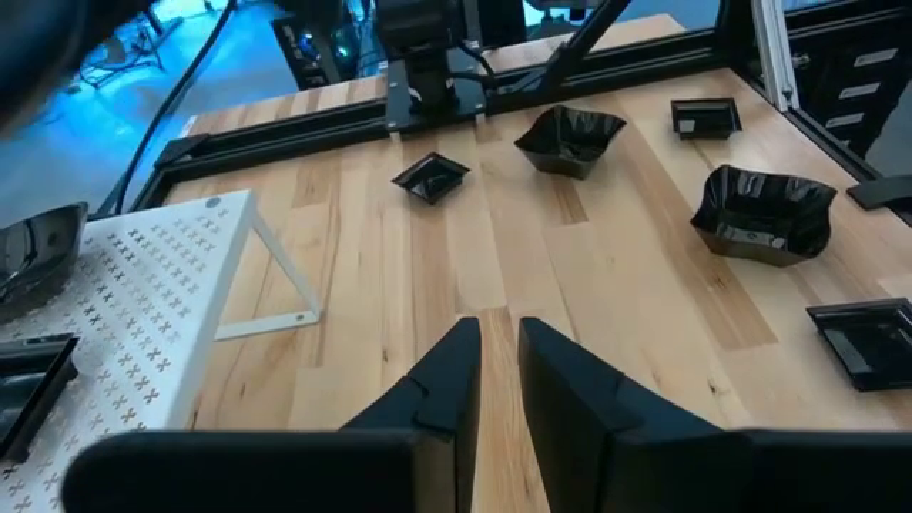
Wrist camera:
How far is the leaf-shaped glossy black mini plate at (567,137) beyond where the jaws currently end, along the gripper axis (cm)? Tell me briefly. 41.3 centimetres ahead.
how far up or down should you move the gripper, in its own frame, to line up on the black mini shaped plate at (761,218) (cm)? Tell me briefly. Go 4.3 centimetres down.
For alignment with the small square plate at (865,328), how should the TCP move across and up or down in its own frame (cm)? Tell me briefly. Go 25.8 centimetres right and 8.9 centimetres down.
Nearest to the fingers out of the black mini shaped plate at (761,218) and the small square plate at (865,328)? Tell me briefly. The nearer one: the small square plate.
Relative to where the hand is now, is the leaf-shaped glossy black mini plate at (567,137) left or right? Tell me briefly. Right for the leaf-shaped glossy black mini plate at (567,137).
